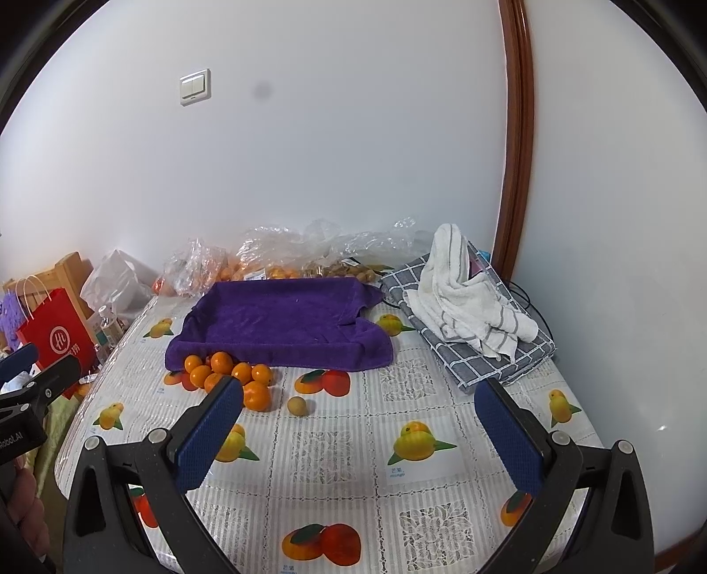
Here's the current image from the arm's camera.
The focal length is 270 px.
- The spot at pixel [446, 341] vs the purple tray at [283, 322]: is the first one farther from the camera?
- no
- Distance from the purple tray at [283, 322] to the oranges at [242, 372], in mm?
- 147mm
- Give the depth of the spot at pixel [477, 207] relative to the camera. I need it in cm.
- 64cm
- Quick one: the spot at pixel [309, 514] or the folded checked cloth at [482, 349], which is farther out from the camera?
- the folded checked cloth at [482, 349]
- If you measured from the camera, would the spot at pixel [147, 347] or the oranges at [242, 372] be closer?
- the oranges at [242, 372]
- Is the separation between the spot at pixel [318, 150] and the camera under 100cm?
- yes
